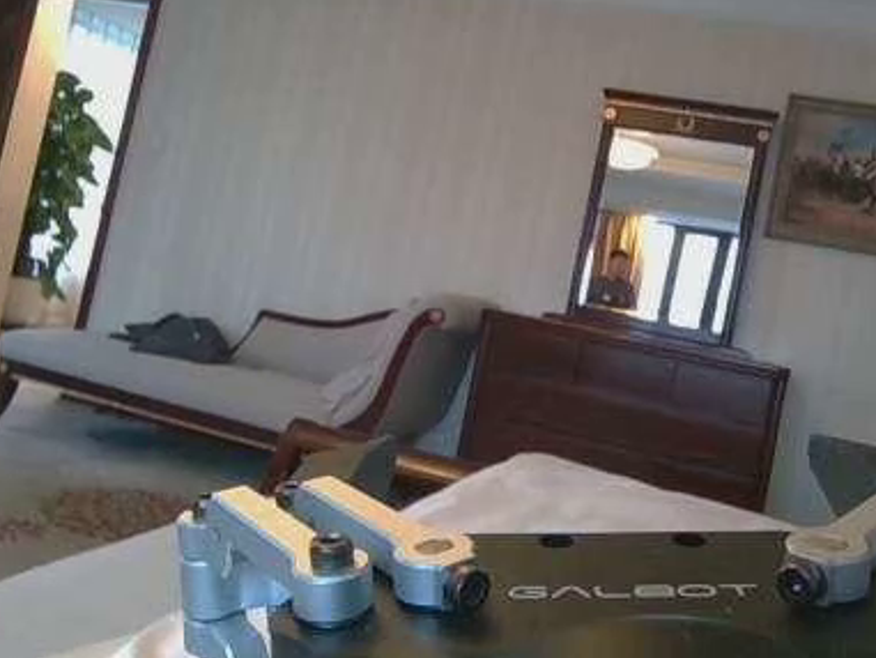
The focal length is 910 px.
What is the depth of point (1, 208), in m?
4.611
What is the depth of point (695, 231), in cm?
365.0
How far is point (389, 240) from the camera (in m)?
3.950
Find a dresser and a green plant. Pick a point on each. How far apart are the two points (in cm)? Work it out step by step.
Dresser: pixel (681, 417), depth ≈ 317.9 cm
Green plant: pixel (74, 136), depth ≈ 515.4 cm
Gap in the image plane ≈ 341.2 cm
Depth gap = 515.4 - 317.9 = 197.5 cm
Distance = √(gap in the image plane² + depth gap²) = √(341.2² + 197.5²) = 394.2 cm
